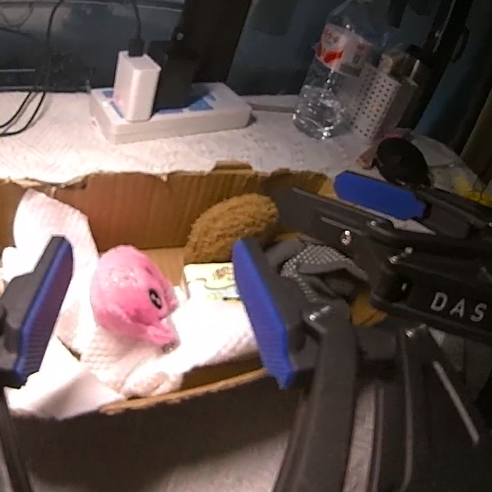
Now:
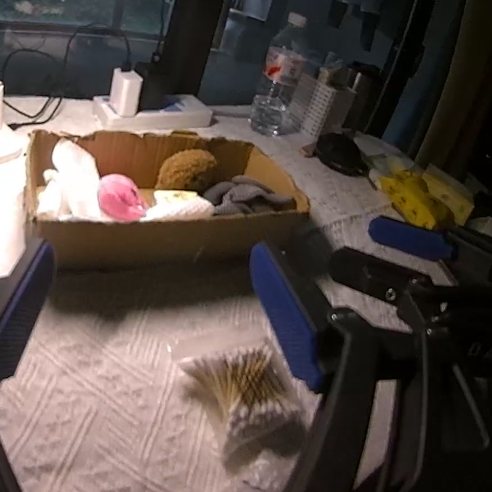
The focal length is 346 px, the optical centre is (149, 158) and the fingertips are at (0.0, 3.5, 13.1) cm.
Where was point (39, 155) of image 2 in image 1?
out of view
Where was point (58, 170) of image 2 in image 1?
[22, 250]
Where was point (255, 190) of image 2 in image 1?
[335, 259]
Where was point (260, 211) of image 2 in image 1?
[337, 287]
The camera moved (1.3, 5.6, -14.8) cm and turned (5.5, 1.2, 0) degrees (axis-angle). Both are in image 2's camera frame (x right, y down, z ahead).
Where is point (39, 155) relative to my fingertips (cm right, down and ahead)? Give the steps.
Match in image 1: out of view, so can't triangulate
Depth by eye ≈ 32.8 cm
Right of the camera ≈ -10.8 cm
Down from the camera ≈ -0.3 cm
From the fingertips = (right, down, depth) - fingertips = (-10.8, -0.3, 32.8) - (0.0, 3.5, 13.1) = (-10.8, -3.8, 19.7) cm
Would closing now pinch that exact spot? no
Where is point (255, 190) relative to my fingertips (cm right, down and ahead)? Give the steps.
Match in image 1: (335, 259)
Lens distortion: too large to triangulate
Depth by eye ≈ 35.3 cm
Right of the camera ≈ 11.1 cm
Down from the camera ≈ 3.4 cm
From the fingertips = (right, down, depth) - fingertips = (11.1, 3.4, 35.3) - (0.0, 3.5, 13.1) = (11.1, -0.1, 22.2) cm
Would closing now pinch that exact spot? no
